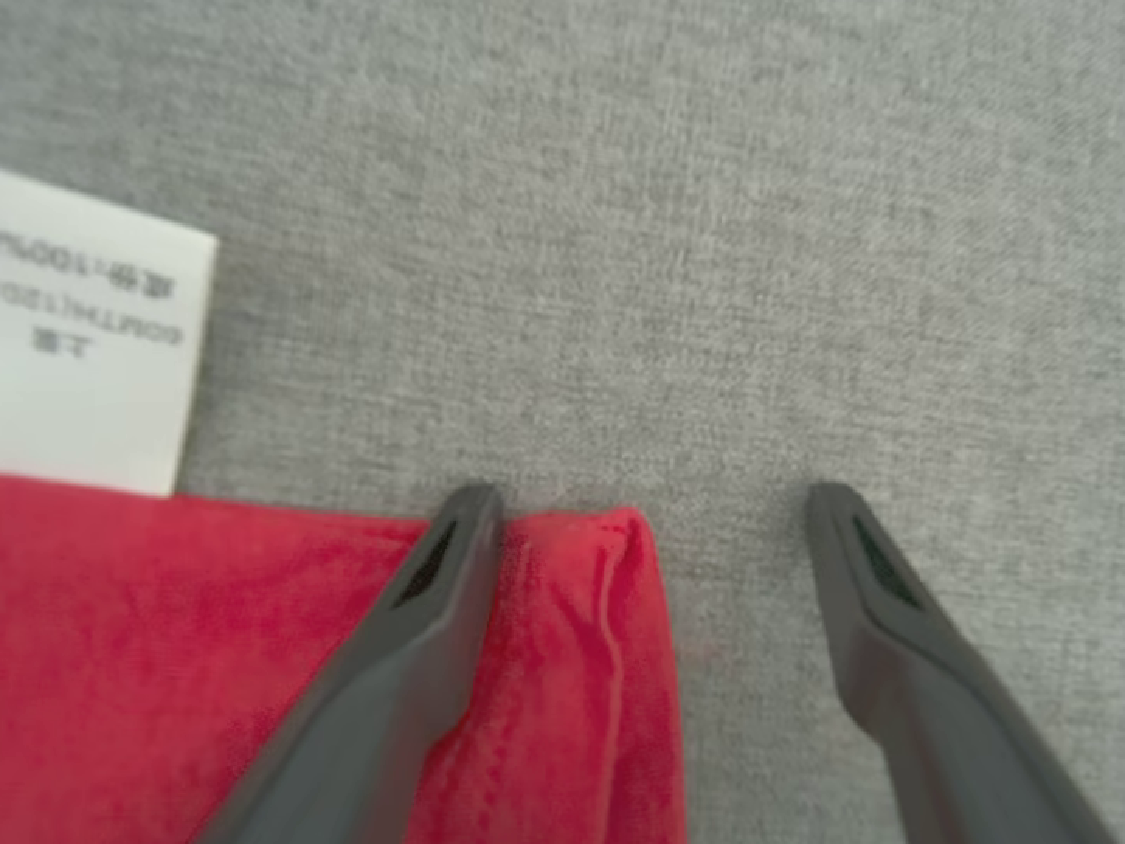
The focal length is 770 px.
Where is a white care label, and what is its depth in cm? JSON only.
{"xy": [48, 321], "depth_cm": 7.9}
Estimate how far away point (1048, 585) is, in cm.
11.1
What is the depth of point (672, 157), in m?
0.10
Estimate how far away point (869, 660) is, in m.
0.08
